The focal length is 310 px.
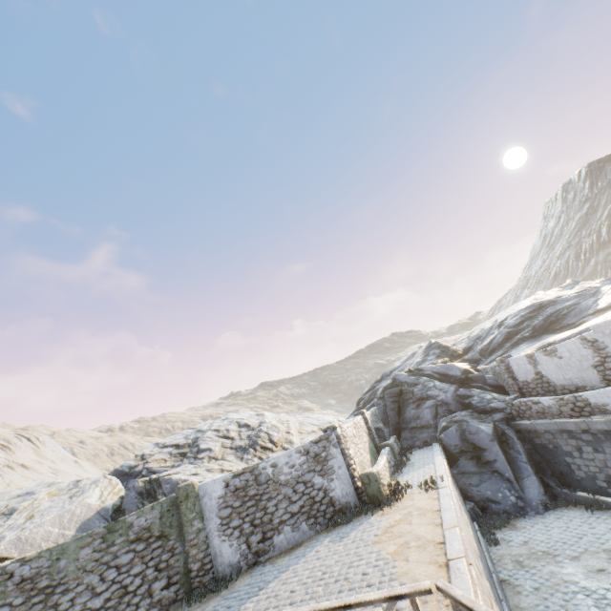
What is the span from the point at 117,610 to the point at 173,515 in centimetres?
264

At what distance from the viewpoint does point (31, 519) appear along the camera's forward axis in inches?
467

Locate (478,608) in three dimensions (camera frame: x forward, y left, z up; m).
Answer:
(3.37, -1.91, -3.34)

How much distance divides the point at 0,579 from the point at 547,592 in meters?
16.3

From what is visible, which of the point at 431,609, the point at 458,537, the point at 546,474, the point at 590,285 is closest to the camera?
the point at 431,609

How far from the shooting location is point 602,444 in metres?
11.9

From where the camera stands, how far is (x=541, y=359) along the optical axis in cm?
1483

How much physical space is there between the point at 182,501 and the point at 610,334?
16868 millimetres

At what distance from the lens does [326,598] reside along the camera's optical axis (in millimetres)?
6938

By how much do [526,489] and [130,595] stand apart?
16315 mm

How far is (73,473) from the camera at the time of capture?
55.8m

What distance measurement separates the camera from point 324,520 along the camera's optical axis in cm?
1137

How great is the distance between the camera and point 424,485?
11625 mm

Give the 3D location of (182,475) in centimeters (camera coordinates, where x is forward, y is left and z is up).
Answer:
(1361, 547, -759)

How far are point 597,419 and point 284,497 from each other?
40.5 ft

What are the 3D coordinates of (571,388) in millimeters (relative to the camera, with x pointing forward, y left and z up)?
(13781, -11994, -3725)

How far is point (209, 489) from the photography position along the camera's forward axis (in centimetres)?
1102

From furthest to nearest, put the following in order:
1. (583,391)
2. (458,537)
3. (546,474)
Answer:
(546,474) > (583,391) > (458,537)

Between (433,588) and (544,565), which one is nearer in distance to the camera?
(433,588)

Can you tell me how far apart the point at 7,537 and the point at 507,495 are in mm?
20492

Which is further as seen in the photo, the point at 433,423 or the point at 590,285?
the point at 590,285

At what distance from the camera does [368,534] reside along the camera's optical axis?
9422mm

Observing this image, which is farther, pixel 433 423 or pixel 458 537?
pixel 433 423
